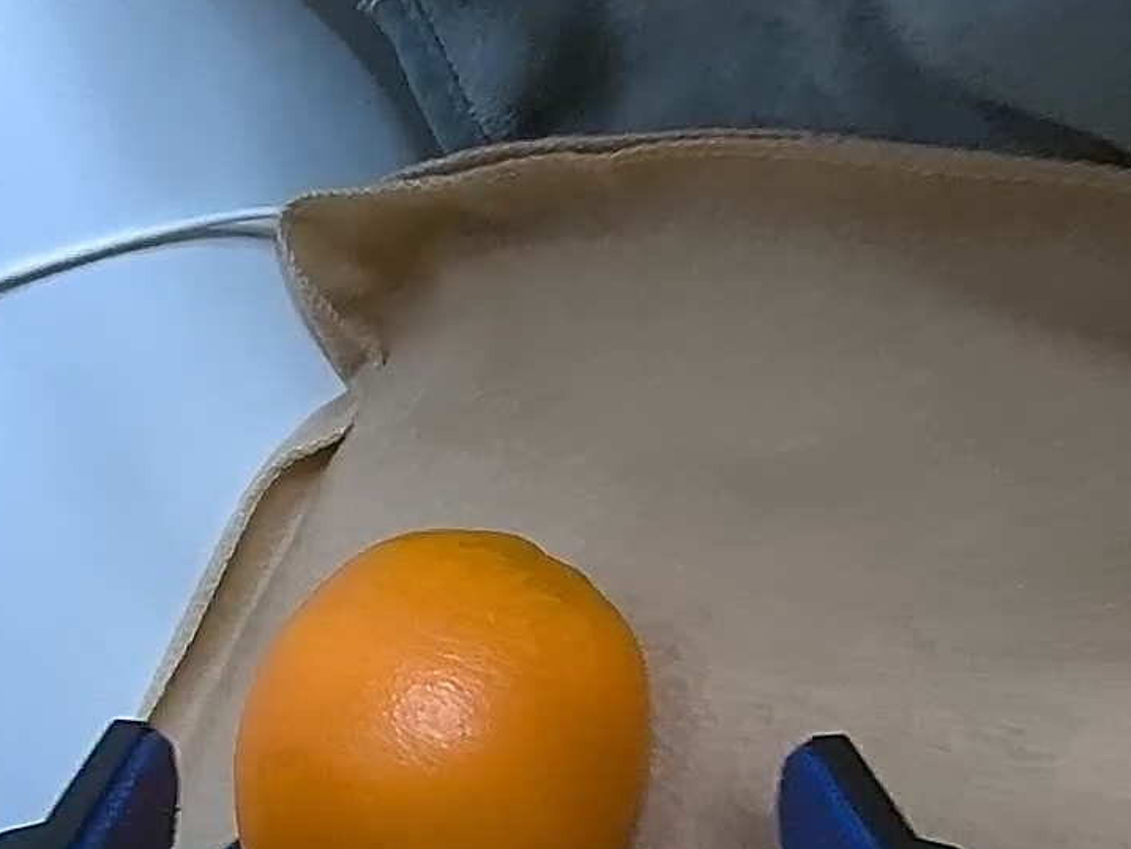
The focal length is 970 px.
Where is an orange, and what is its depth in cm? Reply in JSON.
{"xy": [445, 728], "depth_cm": 12.8}
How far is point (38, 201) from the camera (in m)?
0.193
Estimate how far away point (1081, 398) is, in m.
0.120
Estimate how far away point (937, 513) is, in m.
0.133
